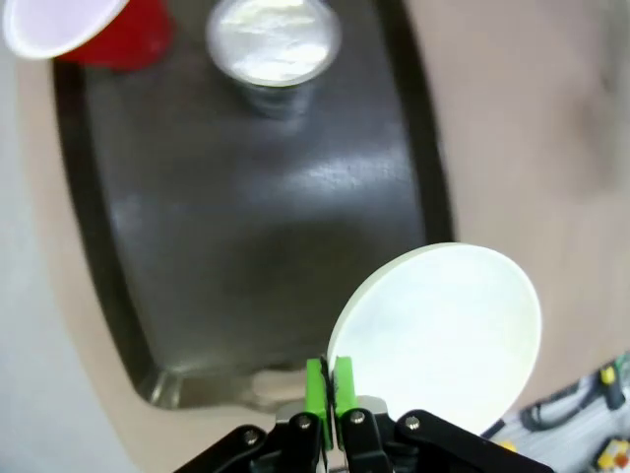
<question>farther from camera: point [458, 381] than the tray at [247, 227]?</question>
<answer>No</answer>
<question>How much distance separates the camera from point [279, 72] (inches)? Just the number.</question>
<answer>5.6</answer>
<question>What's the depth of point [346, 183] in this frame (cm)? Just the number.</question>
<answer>26.8</answer>
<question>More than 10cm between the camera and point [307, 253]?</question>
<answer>Yes</answer>
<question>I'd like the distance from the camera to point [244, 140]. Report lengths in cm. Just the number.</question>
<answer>25.6</answer>
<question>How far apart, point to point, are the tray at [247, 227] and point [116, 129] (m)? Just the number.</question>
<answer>0.135</answer>
